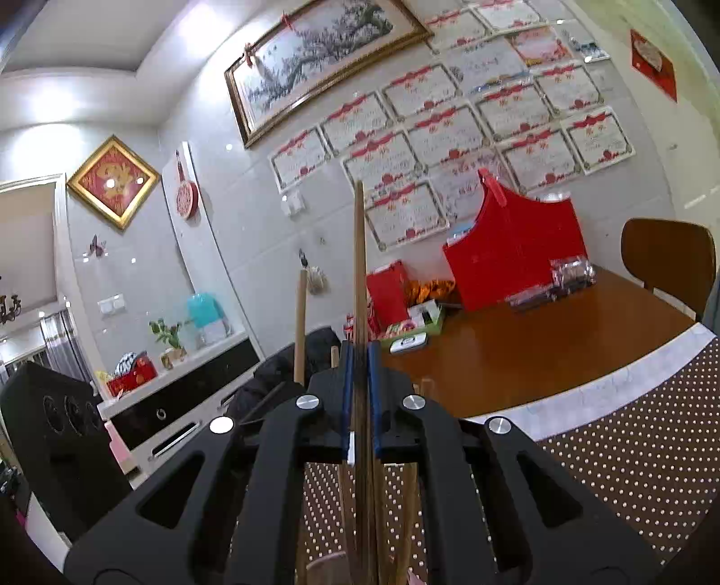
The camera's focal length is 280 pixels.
From where this photo was taken, how far away is the red bag near (x=518, y=261)?

0.674 meters

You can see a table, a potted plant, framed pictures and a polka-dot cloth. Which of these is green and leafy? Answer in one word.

Plant

Tell me the depth offset from the spot at (x=510, y=127) to the spot at (x=245, y=159).

0.429 meters

So how far away from us is the spot at (x=152, y=109) in this picture?

1.258 meters

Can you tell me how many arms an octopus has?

An octopus has eight arms.

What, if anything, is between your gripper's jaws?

A thin, upright wooden stick is between my gripper's jaws.

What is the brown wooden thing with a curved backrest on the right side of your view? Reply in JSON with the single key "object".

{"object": "chair"}

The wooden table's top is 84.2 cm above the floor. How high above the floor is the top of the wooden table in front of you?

84.2 cm

